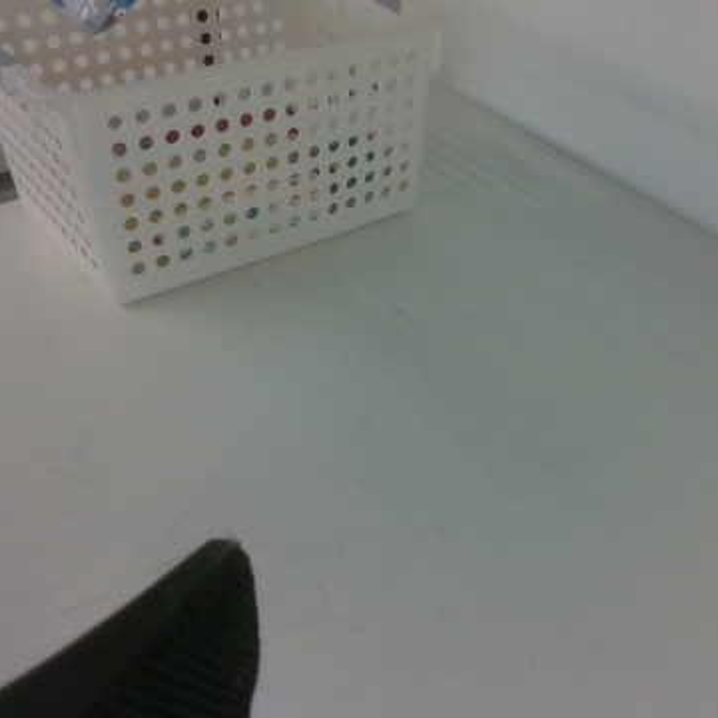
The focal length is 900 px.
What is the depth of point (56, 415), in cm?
49.3
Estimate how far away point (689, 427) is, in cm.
52.0
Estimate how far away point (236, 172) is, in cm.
56.0
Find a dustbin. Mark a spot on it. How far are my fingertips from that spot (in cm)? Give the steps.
Where the fingertips would meet: pixel (526, 597), depth ≈ 11.9 cm
Dustbin: pixel (218, 148), depth ≈ 54.0 cm
Forward = object depth − fingertip depth = 54.0 − 11.9 = 42.1 cm
Right of the fingertips ≈ -16.1 cm
Down from the fingertips ≈ -15.6 cm
Total distance = √(forward² + right² + down²) = √(42.1² + (-16.1)² + (-15.6)²) = 47.7 cm
